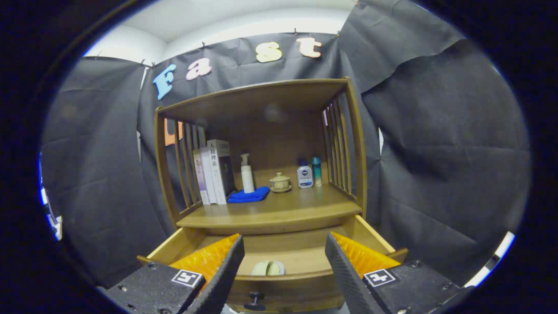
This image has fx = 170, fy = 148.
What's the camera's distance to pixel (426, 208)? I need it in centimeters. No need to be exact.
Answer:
50 cm
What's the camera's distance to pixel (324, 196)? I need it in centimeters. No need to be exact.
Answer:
53 cm
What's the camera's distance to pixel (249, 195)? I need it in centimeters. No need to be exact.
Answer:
58 cm
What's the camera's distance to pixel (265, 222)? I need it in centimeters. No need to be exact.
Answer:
38 cm
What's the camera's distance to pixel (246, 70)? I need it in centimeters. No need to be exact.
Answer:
106 cm
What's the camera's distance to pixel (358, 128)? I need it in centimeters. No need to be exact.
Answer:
36 cm
